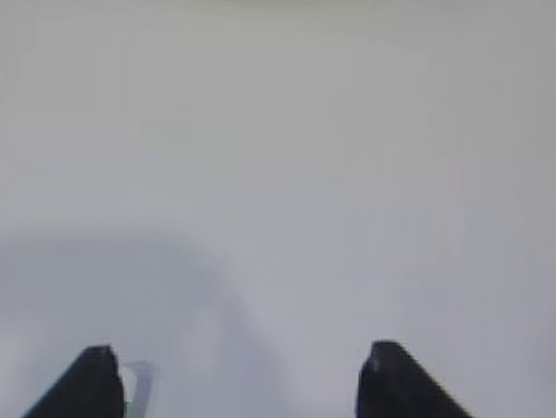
Prompt: The point at (26,388) is how far from the camera?
a. 20.1in
b. 11.2in
c. 6.2in
Response: b

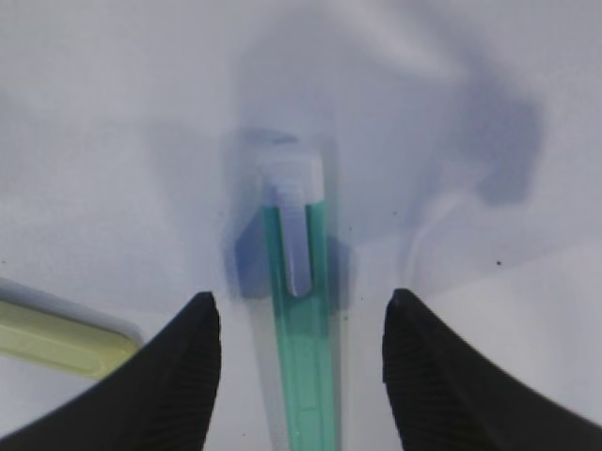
Prompt: The point at (493,185) is how far from the camera?
a. 4.6in
b. 9.5in
Response: a

